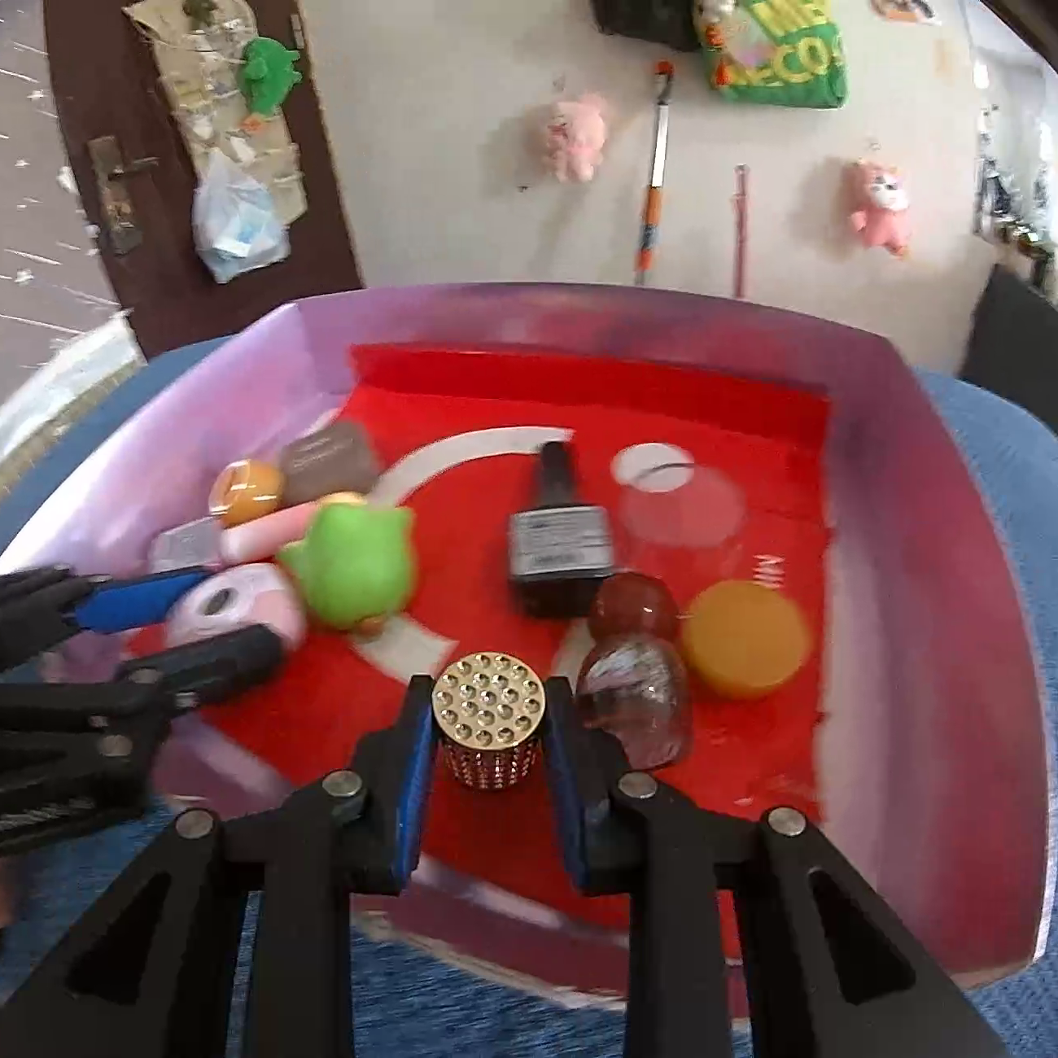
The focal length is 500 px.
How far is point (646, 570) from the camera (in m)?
0.144
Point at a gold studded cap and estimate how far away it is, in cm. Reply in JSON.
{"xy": [488, 717], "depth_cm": 10.8}
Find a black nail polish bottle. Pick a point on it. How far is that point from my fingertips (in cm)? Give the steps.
Where the fingertips would meet: at (491, 703), depth ≈ 12.9 cm
Black nail polish bottle: at (560, 546), depth ≈ 15.7 cm
Forward = object depth - fingertip depth = 15.7 - 12.9 = 2.8 cm
Right of the fingertips ≈ 2.2 cm
Down from the fingertips ≈ -4.3 cm
Distance = sqrt(forward^2 + right^2 + down^2) = sqrt(2.8^2 + 2.2^2 + (-4.3)^2) = 5.6 cm
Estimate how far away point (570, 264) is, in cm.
113.1
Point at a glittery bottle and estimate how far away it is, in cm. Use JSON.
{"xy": [637, 697], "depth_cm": 11.4}
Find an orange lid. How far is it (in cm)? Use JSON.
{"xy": [747, 640], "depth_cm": 12.3}
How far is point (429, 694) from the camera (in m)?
0.111
